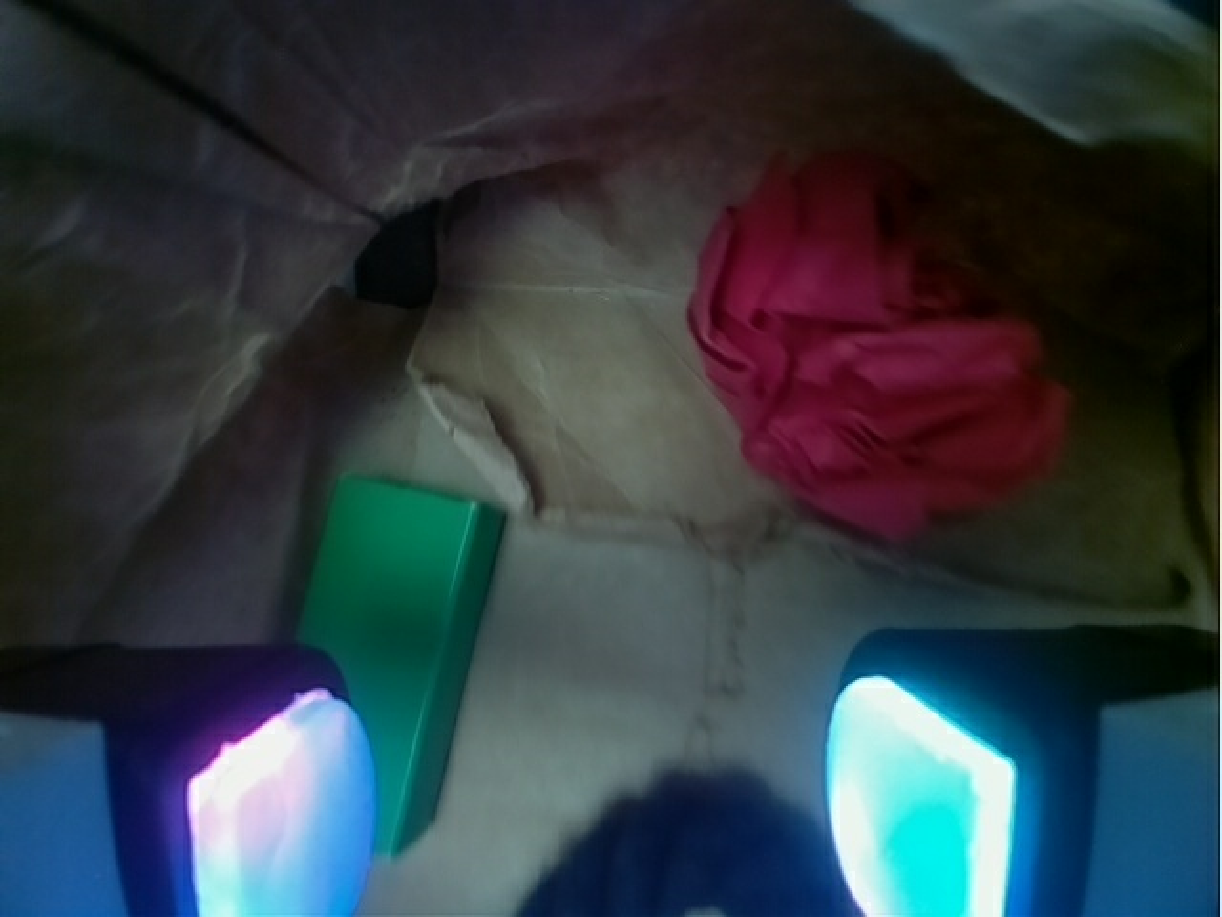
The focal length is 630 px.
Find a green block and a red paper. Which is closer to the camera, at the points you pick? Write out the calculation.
Green block: at (403, 633), depth ~ 11.0 cm
Red paper: at (869, 365), depth ~ 8.8 cm
Compare the depths: 8.8 < 11.0
Closer to the camera: red paper
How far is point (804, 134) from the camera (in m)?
0.111
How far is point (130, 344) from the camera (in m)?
0.070
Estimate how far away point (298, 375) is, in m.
0.128
